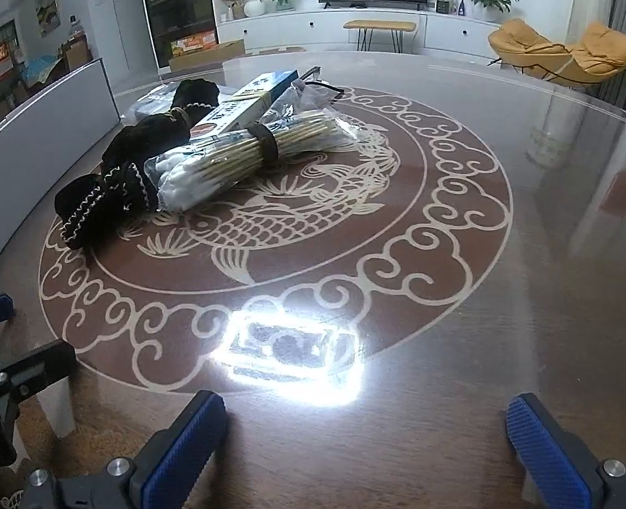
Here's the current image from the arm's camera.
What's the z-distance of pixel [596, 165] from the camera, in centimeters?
20.7cm
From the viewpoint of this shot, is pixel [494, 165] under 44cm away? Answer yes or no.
yes
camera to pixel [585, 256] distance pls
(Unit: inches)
5.5in
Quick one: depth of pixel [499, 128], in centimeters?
24.5cm
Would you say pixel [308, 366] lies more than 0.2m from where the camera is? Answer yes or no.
no
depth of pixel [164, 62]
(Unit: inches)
109.6in
